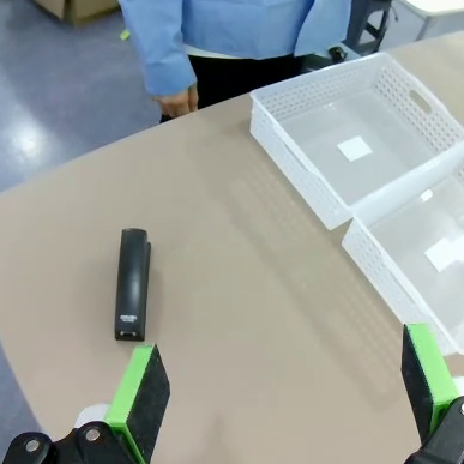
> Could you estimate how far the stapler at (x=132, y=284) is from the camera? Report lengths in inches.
About 17.2 inches.
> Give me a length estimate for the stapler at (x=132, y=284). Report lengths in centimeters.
12.1 centimeters end to end.
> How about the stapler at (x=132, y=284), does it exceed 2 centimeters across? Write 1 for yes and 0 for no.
1
